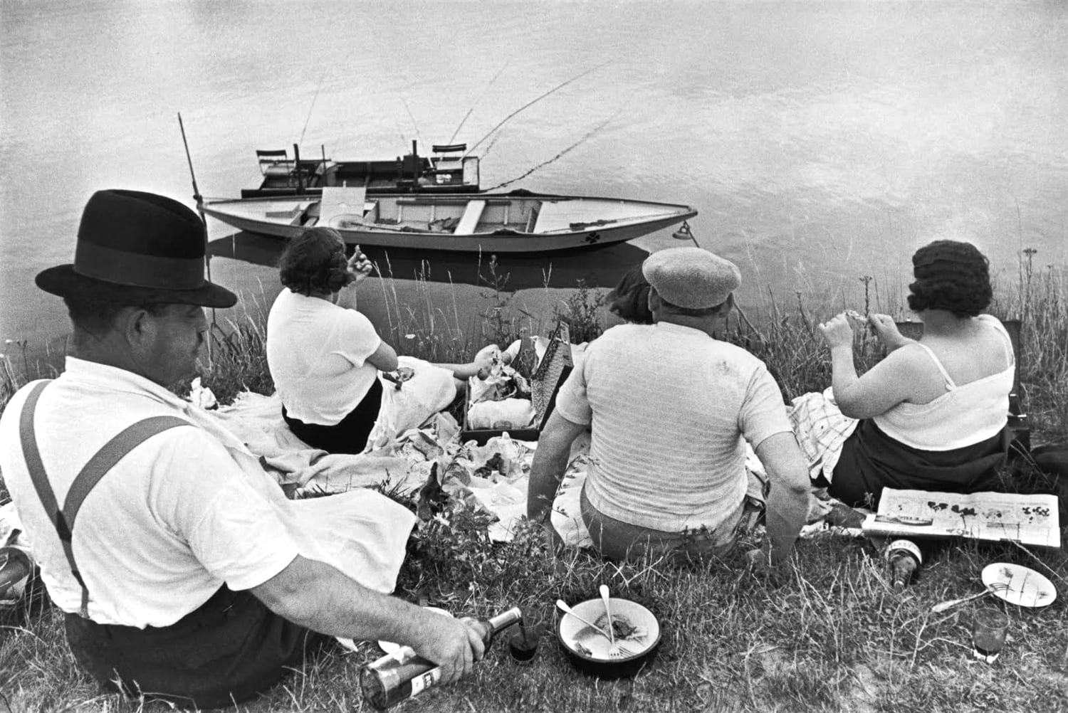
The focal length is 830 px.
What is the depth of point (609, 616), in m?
2.65
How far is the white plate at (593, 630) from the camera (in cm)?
266.4
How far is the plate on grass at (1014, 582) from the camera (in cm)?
284.8
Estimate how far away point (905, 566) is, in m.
2.96
